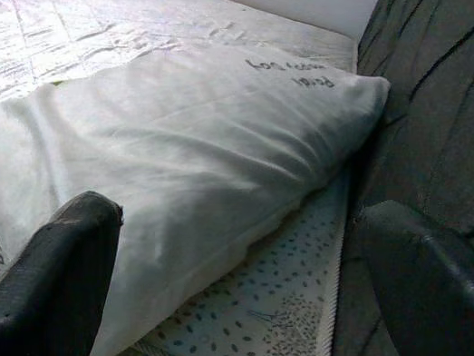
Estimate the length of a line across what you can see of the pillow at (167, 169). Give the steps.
Real size: about 25.4 cm
Endpoints: (86, 79), (243, 255)
Size in the image = sqrt((243 - 86)^2 + (255 - 79)^2) = 236 px
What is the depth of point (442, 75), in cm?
38.9
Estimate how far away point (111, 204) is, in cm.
9.5
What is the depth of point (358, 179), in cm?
55.5
